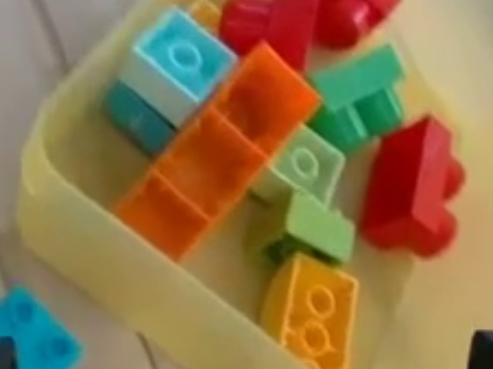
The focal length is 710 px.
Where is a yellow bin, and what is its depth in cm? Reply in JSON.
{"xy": [489, 62], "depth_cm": 38.8}
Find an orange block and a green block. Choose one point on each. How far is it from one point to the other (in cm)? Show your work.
Orange block: at (310, 300), depth ≈ 29.6 cm
Green block: at (299, 225), depth ≈ 28.8 cm
Offset across the image ≈ 3.1 cm
Depth offset = 29.6 − 28.8 = 0.8 cm
Distance = √(offset across the image² + depth offset²) = √(3.1² + 0.8²) = 3.2 cm
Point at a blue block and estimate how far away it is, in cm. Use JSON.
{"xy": [18, 319], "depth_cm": 23.3}
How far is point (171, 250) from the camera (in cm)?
26.4
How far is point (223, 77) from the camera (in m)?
0.275
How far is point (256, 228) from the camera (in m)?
0.310
